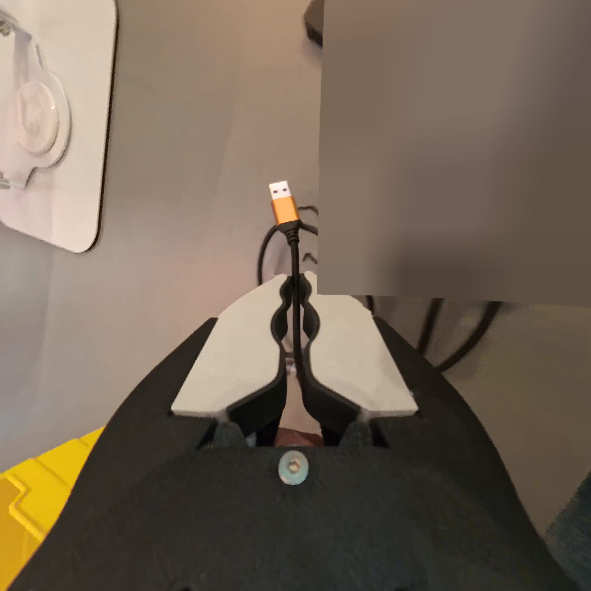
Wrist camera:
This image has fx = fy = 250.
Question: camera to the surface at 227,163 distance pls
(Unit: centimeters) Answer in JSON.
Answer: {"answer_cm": 18.9}

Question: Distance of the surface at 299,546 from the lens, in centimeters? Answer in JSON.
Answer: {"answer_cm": 4.0}

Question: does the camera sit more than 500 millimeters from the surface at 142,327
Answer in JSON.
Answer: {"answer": false}

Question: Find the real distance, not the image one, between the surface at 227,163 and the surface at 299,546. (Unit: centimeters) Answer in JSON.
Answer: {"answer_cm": 21.2}

